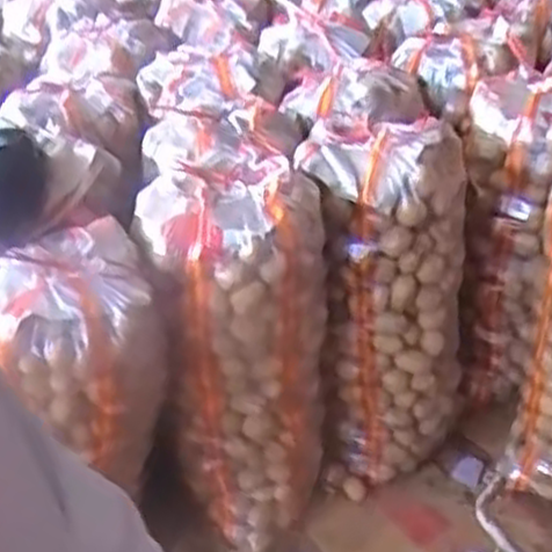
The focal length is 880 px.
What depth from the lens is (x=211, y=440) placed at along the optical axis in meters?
1.440

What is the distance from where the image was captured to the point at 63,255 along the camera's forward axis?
4.048 feet

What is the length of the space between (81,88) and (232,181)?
1.547 ft

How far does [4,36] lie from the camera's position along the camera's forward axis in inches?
77.47

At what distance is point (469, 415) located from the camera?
171.2cm

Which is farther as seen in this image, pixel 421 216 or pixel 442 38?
pixel 442 38

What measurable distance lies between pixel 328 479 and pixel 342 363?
0.256 metres

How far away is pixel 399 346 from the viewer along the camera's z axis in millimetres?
1484

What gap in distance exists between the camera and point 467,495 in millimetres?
1588

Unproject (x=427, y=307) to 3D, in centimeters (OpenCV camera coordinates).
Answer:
(24.8, 5.3, 144.4)

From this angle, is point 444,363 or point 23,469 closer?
point 23,469

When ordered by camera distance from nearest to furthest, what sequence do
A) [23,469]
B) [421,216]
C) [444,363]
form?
[23,469], [421,216], [444,363]

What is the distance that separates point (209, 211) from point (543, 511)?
0.841 m

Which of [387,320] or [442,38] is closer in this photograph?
[387,320]

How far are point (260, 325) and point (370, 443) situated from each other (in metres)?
0.405

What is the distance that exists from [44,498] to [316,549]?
122.9cm

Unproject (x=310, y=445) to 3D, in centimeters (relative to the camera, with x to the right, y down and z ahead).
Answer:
(6.1, 30.3, 155.3)

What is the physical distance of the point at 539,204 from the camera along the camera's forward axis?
4.994ft

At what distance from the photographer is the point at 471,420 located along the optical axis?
171.6 centimetres

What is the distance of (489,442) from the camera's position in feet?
5.483

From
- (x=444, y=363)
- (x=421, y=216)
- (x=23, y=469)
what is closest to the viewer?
(x=23, y=469)

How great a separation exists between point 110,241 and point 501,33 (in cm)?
80.0

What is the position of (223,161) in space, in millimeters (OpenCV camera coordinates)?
(-79, -168, 1359)
